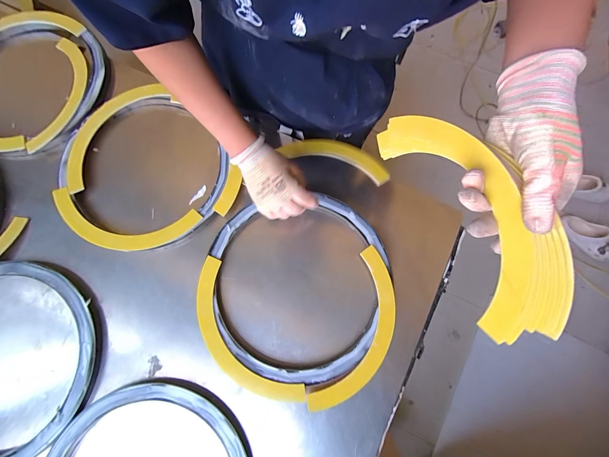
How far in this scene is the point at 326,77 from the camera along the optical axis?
0.36m

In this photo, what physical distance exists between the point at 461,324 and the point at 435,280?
880 mm

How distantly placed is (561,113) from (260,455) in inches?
23.32

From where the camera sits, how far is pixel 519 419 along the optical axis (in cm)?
113.4

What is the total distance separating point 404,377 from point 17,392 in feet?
2.22

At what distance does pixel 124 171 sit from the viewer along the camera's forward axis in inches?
21.61

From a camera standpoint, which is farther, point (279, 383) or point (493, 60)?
point (493, 60)

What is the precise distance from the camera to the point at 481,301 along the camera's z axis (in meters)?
1.16

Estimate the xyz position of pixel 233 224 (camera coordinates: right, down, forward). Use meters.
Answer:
(-0.133, -0.008, 0.502)

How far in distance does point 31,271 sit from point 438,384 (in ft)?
4.58

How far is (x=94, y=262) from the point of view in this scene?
51.9 cm

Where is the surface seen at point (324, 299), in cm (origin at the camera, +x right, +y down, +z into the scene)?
(3.8, 12.9, 49.1)

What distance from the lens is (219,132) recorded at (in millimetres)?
396

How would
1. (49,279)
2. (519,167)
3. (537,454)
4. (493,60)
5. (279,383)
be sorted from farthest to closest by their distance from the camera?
(493,60) > (537,454) > (49,279) > (279,383) > (519,167)

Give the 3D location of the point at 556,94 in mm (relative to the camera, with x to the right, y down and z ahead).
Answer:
(214, -114, 227)

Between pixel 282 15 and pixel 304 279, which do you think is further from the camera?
pixel 304 279

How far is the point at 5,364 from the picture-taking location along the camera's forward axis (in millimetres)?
475

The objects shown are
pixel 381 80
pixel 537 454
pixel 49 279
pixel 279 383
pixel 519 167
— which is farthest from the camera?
pixel 537 454

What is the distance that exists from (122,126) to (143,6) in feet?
1.37

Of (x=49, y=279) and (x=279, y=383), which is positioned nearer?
(x=279, y=383)

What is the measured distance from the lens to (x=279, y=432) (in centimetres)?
44.8

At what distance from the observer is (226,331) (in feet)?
1.53

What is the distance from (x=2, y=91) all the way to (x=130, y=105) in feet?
1.20
